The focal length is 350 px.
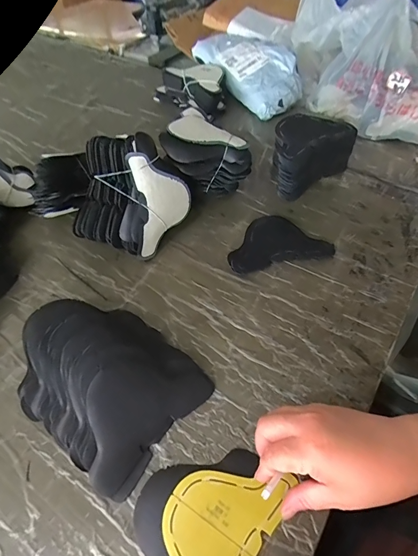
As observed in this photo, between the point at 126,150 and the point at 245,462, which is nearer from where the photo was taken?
the point at 245,462

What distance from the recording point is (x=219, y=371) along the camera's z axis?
1.263 feet

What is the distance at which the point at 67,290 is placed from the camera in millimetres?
464

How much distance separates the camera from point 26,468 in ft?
1.104

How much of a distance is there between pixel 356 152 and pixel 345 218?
16.3cm

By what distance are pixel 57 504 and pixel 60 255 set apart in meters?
0.311

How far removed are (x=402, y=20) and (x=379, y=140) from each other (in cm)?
17.3

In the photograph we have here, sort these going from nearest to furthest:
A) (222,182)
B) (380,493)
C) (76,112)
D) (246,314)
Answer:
1. (380,493)
2. (246,314)
3. (222,182)
4. (76,112)

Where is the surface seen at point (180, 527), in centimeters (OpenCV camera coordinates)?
(-2.4, 21.0, 29.5)

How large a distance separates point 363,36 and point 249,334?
0.475 meters

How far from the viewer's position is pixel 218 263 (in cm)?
47.8

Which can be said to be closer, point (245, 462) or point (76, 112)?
point (245, 462)

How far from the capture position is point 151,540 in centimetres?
29.6

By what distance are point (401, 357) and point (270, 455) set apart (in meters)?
0.792

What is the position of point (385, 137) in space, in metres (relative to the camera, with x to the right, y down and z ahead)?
(0.307, -0.246, 0.613)

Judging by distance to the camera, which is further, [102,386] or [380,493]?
[102,386]

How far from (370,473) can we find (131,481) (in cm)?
20.7

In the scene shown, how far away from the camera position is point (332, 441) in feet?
0.872

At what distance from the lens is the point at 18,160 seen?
64.1 cm

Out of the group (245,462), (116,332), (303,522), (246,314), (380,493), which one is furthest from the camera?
(246,314)

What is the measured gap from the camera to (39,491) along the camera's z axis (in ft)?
1.061

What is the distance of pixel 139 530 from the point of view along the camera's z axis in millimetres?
302

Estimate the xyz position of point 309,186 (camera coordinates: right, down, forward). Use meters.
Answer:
(0.163, -0.148, 0.568)
